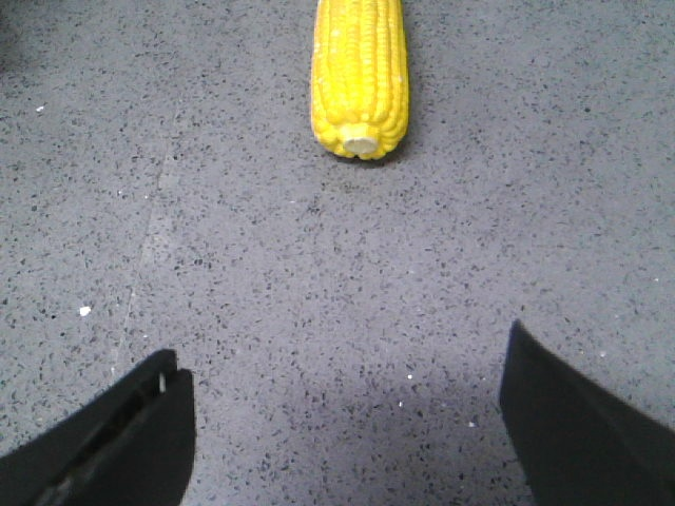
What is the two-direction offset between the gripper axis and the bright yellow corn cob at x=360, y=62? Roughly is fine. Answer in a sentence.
The alignment correction needed for the bright yellow corn cob at x=360, y=62 in the gripper's frame is 0.01 m to the right and 0.06 m up.
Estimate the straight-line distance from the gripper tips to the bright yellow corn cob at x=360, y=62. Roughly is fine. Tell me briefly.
Around 0.19 m to the bright yellow corn cob at x=360, y=62.
